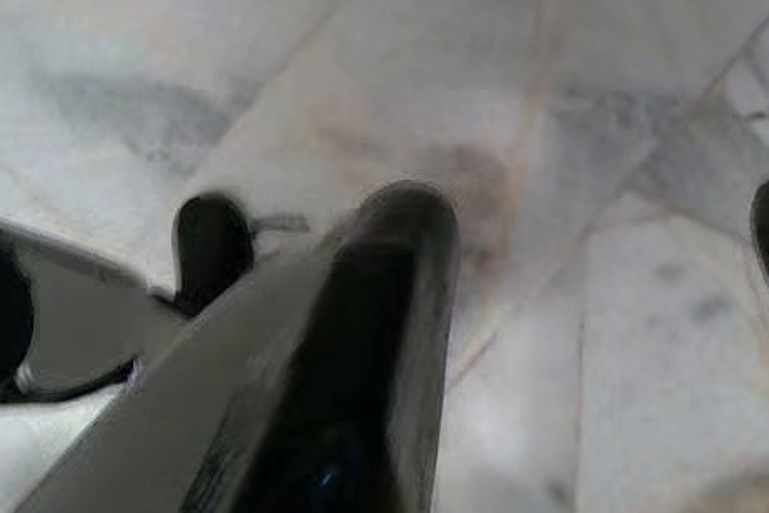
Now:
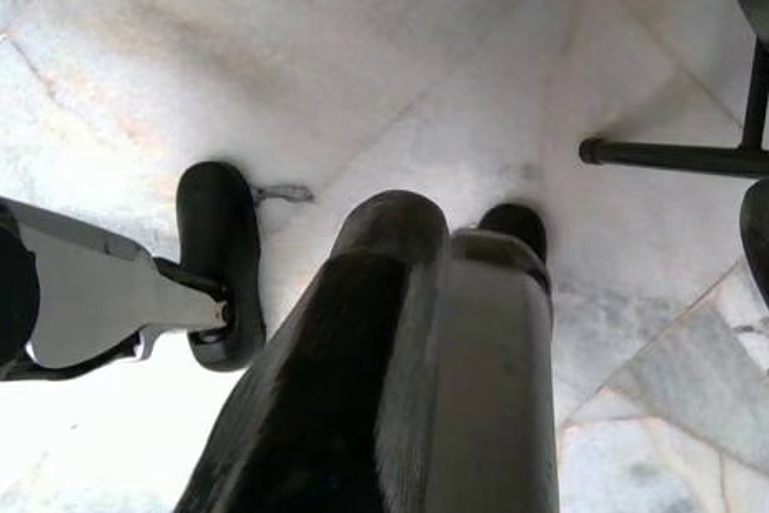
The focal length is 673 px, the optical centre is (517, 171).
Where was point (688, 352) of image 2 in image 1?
[702, 146]
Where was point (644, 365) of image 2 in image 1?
[660, 163]
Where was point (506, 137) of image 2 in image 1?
out of view
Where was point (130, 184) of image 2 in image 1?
[132, 39]
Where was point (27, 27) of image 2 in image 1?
out of view
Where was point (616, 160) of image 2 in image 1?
out of view
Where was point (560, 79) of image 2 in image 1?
out of view
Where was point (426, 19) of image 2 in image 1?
out of view
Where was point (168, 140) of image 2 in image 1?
out of view
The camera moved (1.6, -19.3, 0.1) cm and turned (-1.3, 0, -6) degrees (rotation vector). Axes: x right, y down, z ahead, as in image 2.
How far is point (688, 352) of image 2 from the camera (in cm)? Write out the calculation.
In image 1: (702, 146)
Lens distortion: small
Without the rotation = (702, 146) rotated by (1.3, 0, 6) degrees = (705, 150)
Shift in y = 150 − 352 = -202 px
Pixels from centre = 150 − 171 = -21 px
Depth = (focal length × move down − pixels from centre × move ahead) ÷ shift = (673 × (-19.3) − (-21) × 0.1) ÷ (-202) = (-12988.9 − (-2.1)) ÷ (-202) = -12986.8 ÷ (-202) = 64.3 cm
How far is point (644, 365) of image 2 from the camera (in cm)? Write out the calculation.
In image 1: (660, 163)
Lens distortion: small
Without the rotation = (660, 163) rotated by (1.3, 0, 6) degrees = (661, 163)
Shift in y = 163 − 365 = -202 px
Pixels from centre = 163 − 171 = -8 px
Depth = (focal length × move down − pixels from centre × move ahead) ÷ shift = (673 × (-19.3) − (-8) × 0.1) ÷ (-202) = (-12988.9 − (-0.8)) ÷ (-202) = -12988.1 ÷ (-202) = 64.3 cm
